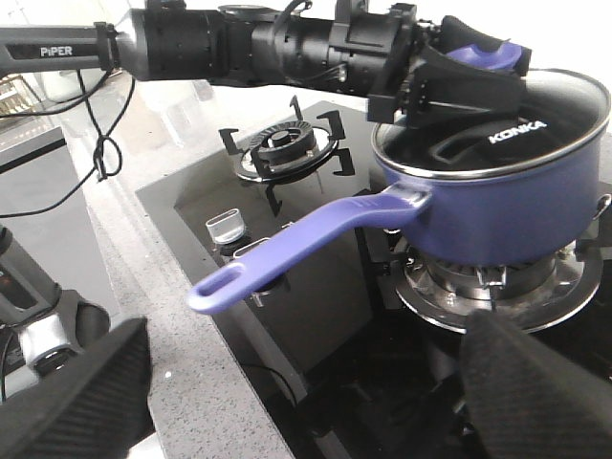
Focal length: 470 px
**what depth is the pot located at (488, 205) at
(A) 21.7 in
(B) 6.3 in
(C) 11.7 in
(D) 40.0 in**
C

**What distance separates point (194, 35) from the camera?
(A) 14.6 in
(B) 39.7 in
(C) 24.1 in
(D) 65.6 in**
A

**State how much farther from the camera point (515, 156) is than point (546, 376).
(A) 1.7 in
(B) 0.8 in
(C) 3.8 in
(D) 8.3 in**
D

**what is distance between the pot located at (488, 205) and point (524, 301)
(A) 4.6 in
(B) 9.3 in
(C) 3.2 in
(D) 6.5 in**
A

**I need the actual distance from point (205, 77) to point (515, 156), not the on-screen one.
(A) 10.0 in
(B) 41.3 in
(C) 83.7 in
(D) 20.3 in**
A

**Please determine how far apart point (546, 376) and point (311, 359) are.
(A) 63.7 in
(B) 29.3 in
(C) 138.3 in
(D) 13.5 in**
D

